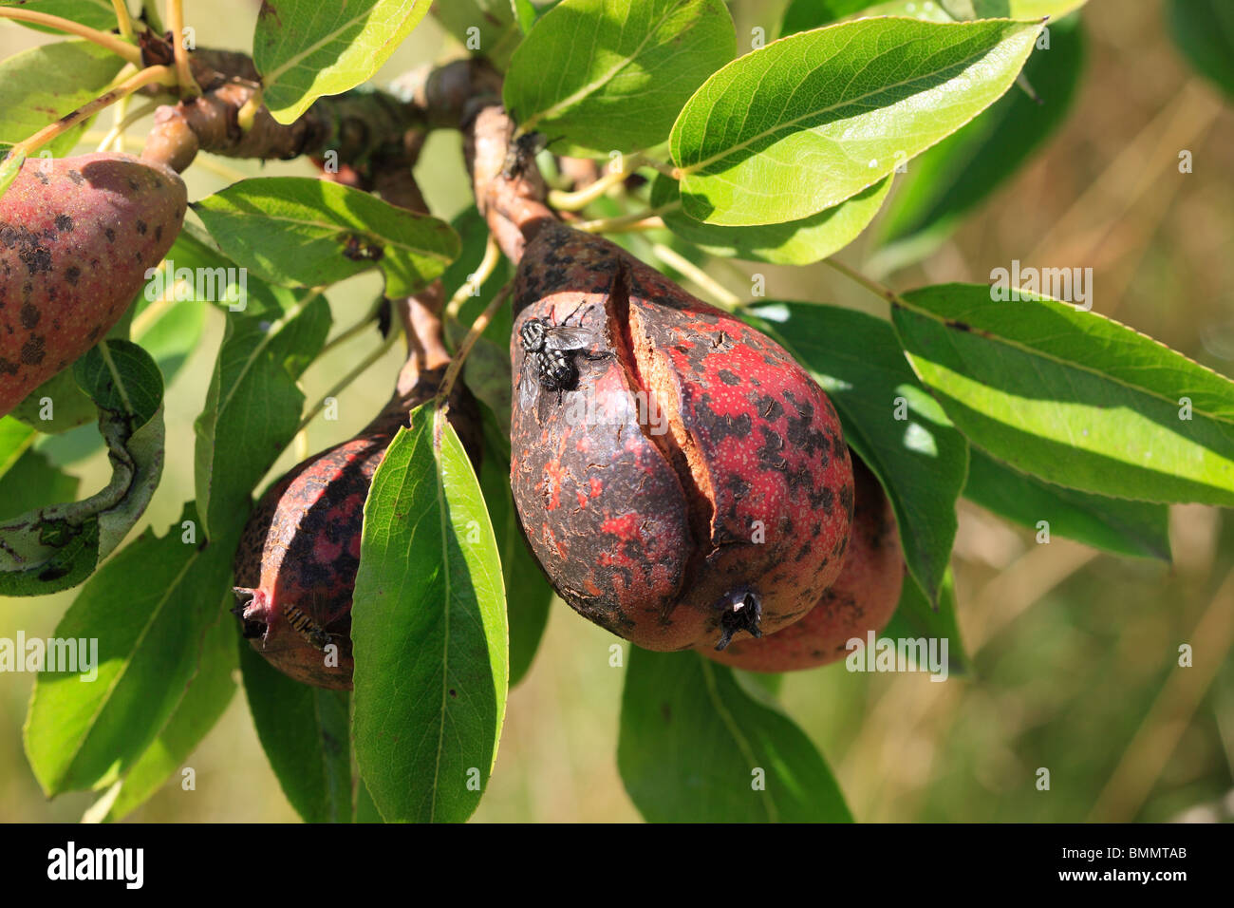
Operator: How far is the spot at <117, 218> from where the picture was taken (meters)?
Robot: 0.194 meters
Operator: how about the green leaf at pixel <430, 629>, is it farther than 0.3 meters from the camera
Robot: no
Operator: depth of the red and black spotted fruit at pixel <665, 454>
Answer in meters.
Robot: 0.182 meters
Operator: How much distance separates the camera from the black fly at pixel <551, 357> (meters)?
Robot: 0.185 meters
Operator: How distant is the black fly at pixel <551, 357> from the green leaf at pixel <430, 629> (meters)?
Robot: 0.043 meters
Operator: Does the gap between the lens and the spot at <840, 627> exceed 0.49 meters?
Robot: no
